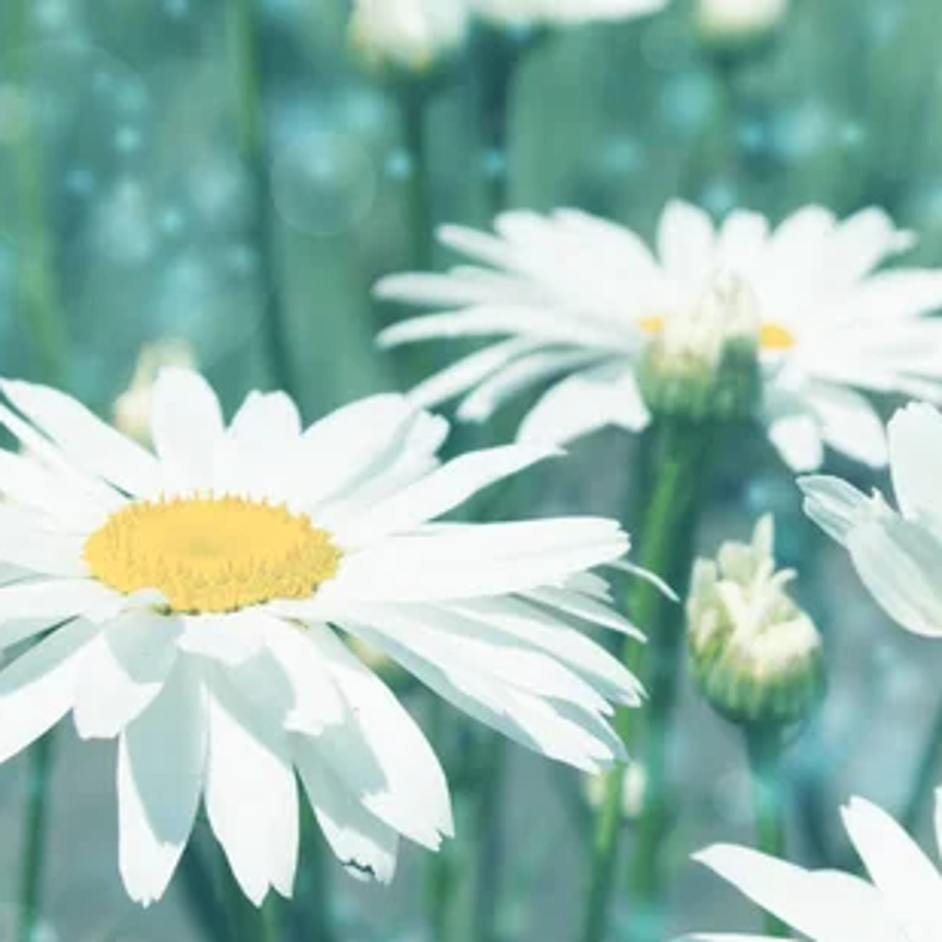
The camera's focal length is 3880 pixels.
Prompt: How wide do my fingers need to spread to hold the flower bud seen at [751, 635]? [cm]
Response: 1.3 cm

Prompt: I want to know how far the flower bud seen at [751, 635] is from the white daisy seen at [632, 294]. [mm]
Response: Around 97 mm.

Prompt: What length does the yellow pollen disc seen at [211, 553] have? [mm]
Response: 25 mm, roughly.

